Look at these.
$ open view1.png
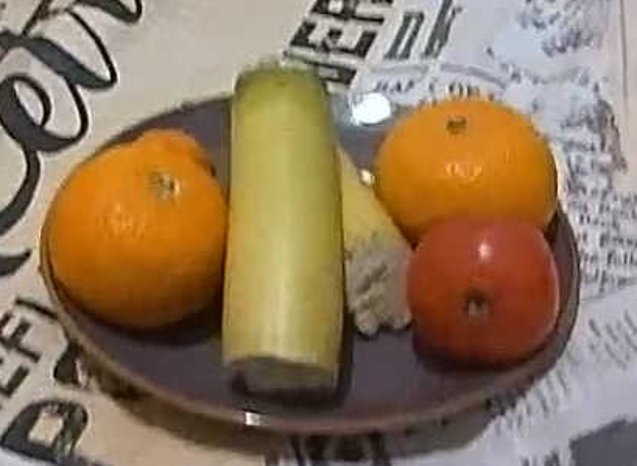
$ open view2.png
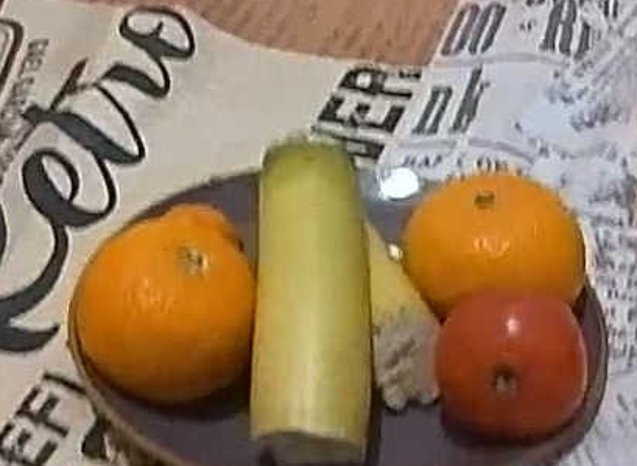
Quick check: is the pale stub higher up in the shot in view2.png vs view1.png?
no
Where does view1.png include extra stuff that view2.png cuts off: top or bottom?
bottom
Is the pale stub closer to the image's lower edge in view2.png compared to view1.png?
yes
